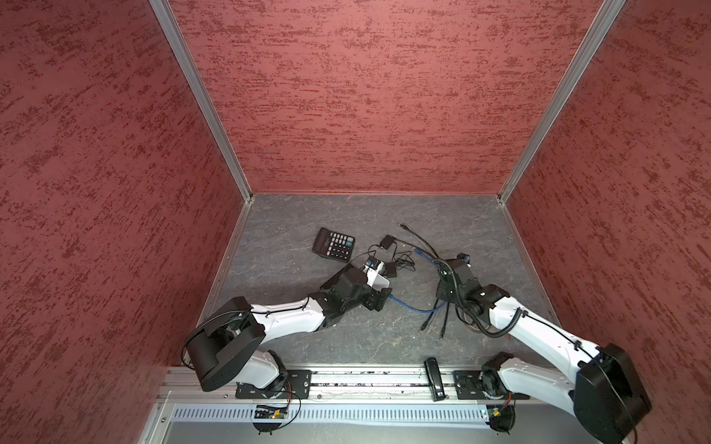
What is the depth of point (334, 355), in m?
0.806
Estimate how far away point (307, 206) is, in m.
1.200
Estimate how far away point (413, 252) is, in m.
1.045
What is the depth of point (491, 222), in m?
1.145
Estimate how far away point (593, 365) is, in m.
0.421
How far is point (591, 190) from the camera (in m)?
0.802
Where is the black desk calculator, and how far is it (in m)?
(329, 244), 1.032 m
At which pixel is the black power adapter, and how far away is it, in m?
(389, 240), 1.064 m
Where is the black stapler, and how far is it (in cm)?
(433, 372), 74.5 cm
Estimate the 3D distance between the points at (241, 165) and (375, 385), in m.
0.983
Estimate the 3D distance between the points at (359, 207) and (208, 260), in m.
0.623
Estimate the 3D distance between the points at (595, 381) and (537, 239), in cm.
75.6
